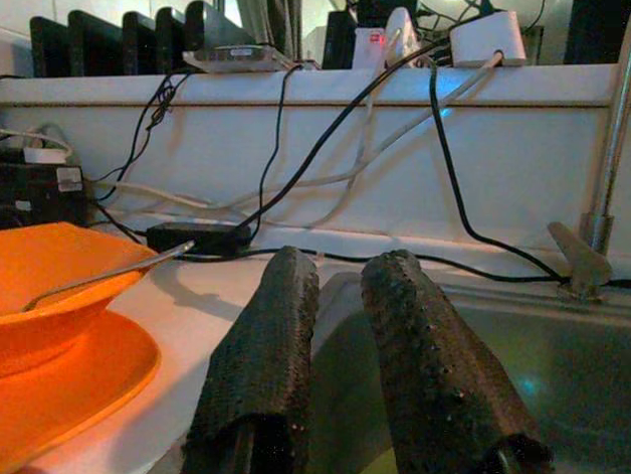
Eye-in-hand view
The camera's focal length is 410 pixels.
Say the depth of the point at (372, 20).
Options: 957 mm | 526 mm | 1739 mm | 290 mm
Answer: 526 mm
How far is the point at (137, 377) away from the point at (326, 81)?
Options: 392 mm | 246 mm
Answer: 392 mm
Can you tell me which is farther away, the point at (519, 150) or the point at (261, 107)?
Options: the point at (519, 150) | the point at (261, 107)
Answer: the point at (261, 107)
